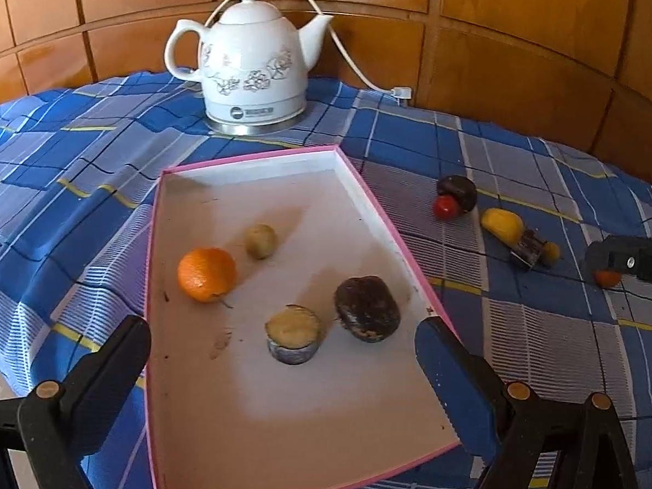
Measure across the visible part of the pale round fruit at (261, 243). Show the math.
Real size ~ 2.8 cm
Edge pixels: (261, 223), (261, 259)
Size in the image = 259 - 223 = 36 px
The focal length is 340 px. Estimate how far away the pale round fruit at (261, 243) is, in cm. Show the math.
Distance = focal length * real size / size in the image = 340 * 2.8 / 36 = 26.4 cm
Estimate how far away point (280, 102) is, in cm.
42.2
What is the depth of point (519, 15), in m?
0.364
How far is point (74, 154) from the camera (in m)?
0.439
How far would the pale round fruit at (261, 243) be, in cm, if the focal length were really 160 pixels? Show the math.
Distance = focal length * real size / size in the image = 160 * 2.8 / 36 = 12.4 cm
